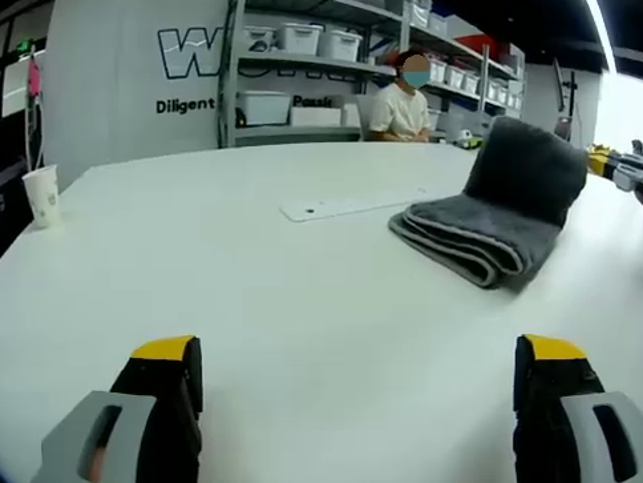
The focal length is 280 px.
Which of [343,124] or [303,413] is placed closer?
[303,413]

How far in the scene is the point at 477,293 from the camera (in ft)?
0.712

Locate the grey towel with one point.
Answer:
[496,217]

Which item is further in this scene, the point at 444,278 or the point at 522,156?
the point at 522,156

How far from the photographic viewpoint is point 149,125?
192.6 cm

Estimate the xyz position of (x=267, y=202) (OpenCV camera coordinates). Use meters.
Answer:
(-0.079, -0.055, 0.402)

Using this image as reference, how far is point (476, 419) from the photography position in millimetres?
113

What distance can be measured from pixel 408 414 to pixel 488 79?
4185mm

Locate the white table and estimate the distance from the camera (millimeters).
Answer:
(257, 297), 214 millimeters

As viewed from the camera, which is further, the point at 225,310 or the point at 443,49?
the point at 443,49

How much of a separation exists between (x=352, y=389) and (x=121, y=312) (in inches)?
7.14

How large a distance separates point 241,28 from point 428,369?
7.389 feet

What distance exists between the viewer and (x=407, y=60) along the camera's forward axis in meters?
1.463

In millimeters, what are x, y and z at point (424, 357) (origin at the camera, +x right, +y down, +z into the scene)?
(63, 75, 161)

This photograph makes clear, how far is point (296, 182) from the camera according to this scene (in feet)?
1.644

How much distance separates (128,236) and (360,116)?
1831 mm

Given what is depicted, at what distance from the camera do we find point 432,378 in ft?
0.474

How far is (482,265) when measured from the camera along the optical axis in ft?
0.758

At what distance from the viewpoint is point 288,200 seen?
0.414 meters
